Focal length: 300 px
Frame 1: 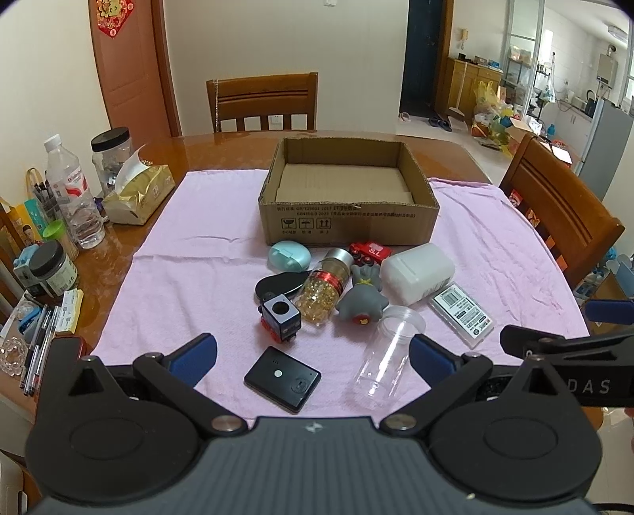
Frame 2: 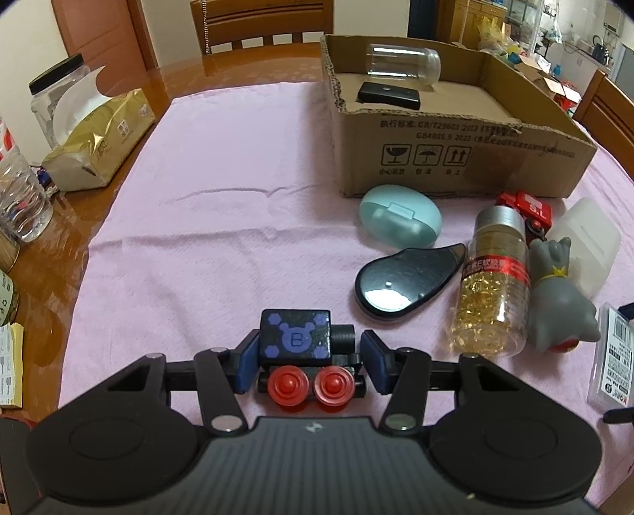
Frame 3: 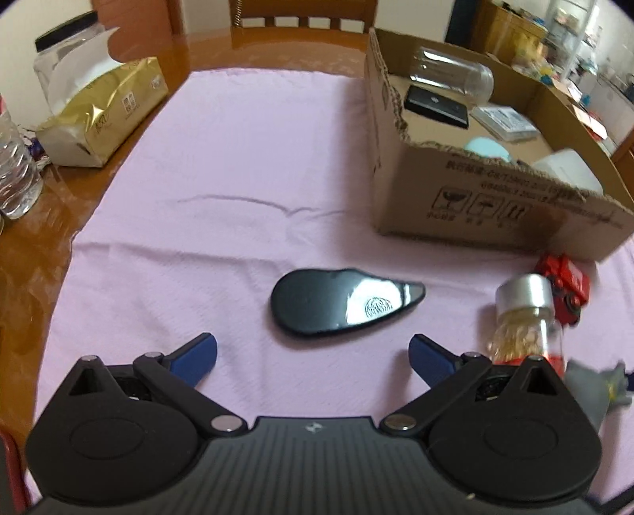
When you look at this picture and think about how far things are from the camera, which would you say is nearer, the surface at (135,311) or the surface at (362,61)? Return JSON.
{"value": "surface at (135,311)"}
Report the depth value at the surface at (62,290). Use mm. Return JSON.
{"value_mm": 154}
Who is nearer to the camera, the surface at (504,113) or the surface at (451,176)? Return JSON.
{"value": "surface at (451,176)"}
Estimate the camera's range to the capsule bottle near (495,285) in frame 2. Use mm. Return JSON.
{"value_mm": 135}
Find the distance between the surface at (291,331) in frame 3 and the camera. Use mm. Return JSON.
{"value_mm": 151}
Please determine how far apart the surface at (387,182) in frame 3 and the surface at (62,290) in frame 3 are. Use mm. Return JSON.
{"value_mm": 230}
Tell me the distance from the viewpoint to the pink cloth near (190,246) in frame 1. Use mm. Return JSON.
{"value_mm": 437}
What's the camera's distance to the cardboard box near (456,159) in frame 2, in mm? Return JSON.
{"value_mm": 188}
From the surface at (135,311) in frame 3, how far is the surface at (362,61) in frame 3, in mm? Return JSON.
{"value_mm": 408}
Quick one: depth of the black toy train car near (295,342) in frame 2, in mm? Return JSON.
{"value_mm": 131}
